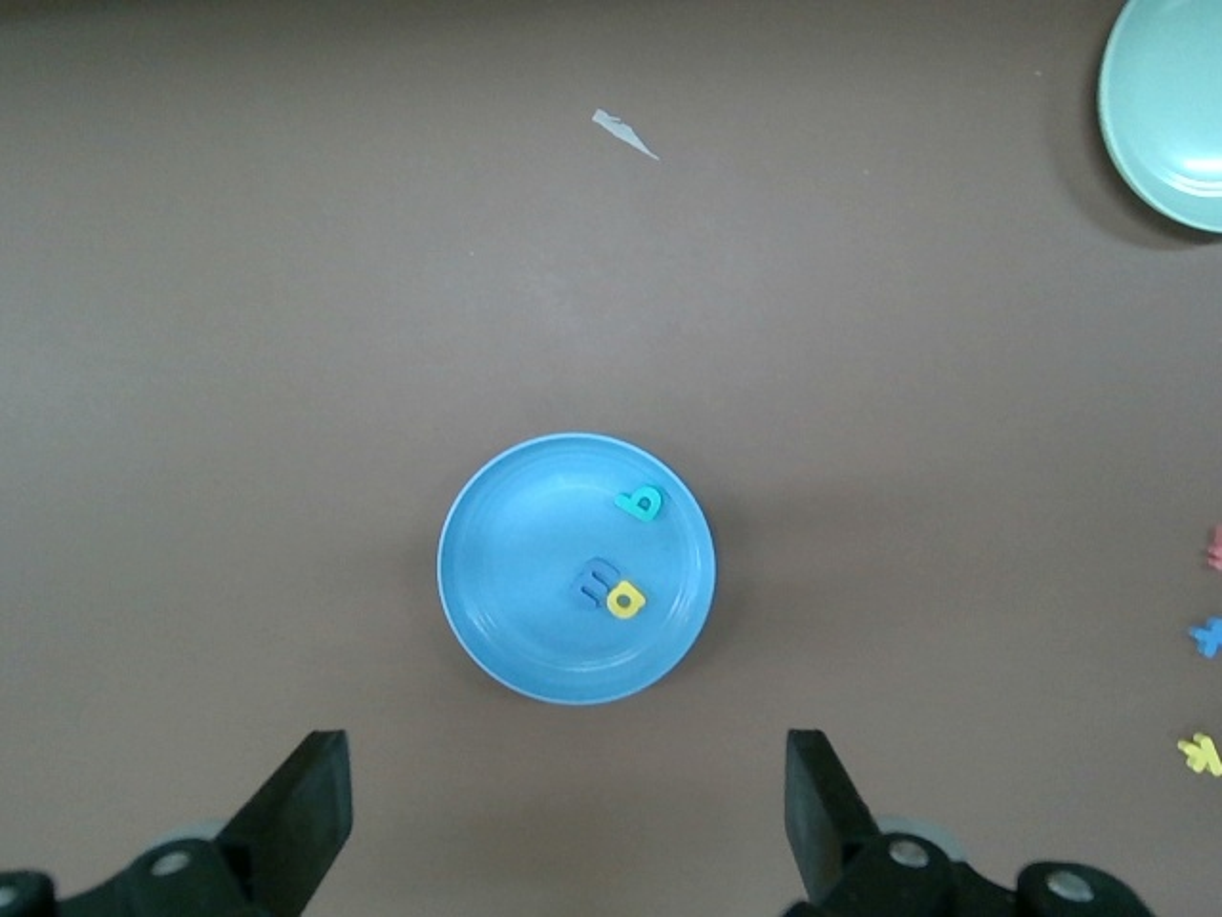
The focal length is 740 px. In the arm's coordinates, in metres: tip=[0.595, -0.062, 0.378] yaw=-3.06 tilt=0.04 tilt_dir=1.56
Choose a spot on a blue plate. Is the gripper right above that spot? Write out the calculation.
Blue plate: pixel (569, 516)
Spot straight below the gripper: (605, 484)
Offset right in the picture ≈ -0.027 m
Offset up in the picture ≈ -0.024 m
Picture right, in the arm's axes = (cos(yaw), sin(yaw)) = (cos(-3.06), sin(-3.06)) = (-0.997, -0.082)
Picture up, in the arm's axes = (-sin(yaw), cos(yaw)) = (0.082, -0.997)
Move = offset right × picture right + offset up × picture up = -0.027 × (-0.997, -0.082) + (-0.024) × (0.082, -0.997) = (0.025, 0.026) m
Goal = tip + move = (0.595, -0.062) + (0.025, 0.026) = (0.620, -0.036) m
Distance to move = √(0.025² + 0.026²) = 0.036 m
Lined up (within 0.02 m)? 0.036 ≥ 0.02, so no
